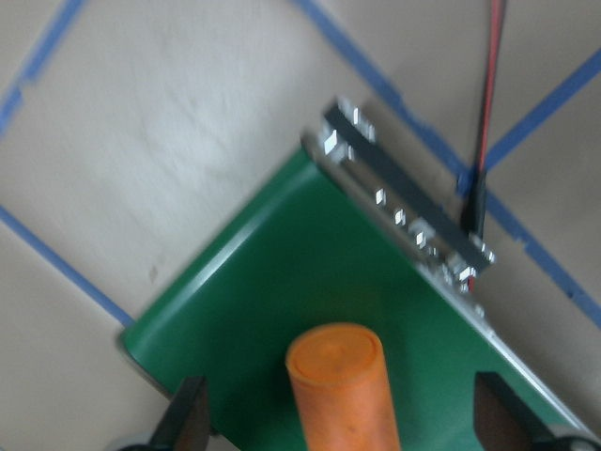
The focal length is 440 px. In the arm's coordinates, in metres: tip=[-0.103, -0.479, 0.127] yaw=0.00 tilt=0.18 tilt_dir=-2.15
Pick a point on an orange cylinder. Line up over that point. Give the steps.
Orange cylinder: at (334, 362)
Going straight down, the gripper lands at: (339, 308)
Error right in the picture ≈ -0.002 m
Error up in the picture ≈ -0.019 m
Picture right, in the arm's axes = (cos(yaw), sin(yaw)) = (cos(0.00), sin(0.00)) = (1.000, 0.000)
Picture up, in the arm's axes = (-sin(yaw), cos(yaw)) = (0.000, 1.000)
Move = error right · picture right + error up · picture up = -0.002 · (1.000, 0.000) + (-0.019) · (0.000, 1.000) = (-0.002, -0.019) m
New position = tip + move = (-0.103, -0.479) + (-0.002, -0.019) = (-0.105, -0.498) m
Distance to move = √((-0.002)² + (-0.019)²) = 0.019 m
Lined up before moving (within 0.02 m)? 0.019 < 0.02, so yes
